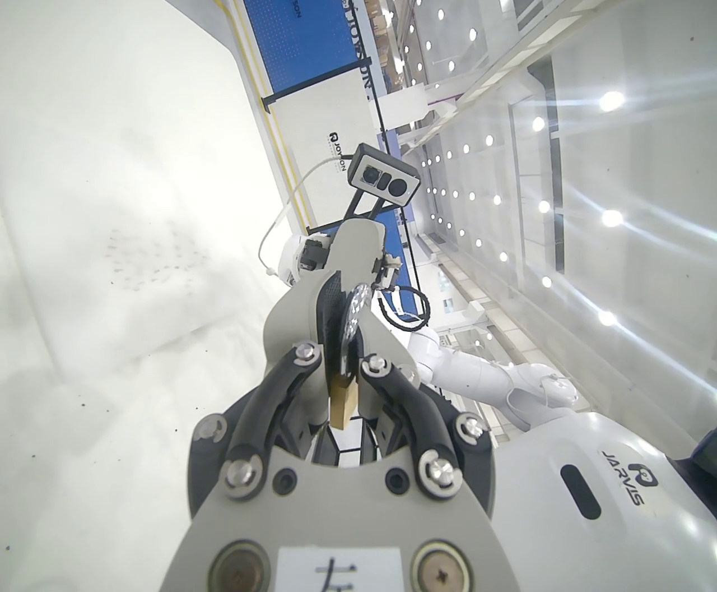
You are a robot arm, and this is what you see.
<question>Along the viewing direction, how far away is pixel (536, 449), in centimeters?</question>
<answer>approximately 40.5 cm</answer>
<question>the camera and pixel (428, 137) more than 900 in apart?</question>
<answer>no</answer>
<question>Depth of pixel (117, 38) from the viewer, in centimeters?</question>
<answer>approximately 27.0 cm</answer>
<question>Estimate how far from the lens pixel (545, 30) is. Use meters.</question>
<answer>approximately 5.300 m</answer>
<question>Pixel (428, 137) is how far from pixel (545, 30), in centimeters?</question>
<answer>approximately 389.0 cm</answer>
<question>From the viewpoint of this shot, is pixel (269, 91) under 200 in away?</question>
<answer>yes</answer>
